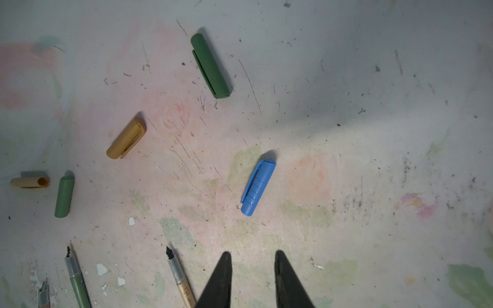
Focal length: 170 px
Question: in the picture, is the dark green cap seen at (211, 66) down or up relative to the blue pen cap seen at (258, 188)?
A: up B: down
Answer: A

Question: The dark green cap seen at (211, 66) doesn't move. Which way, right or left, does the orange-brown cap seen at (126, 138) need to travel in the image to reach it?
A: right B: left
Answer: A

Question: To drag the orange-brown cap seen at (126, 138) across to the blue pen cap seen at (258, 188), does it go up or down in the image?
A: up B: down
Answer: B

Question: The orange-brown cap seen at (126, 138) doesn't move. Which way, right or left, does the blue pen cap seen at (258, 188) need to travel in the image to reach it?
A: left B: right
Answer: A

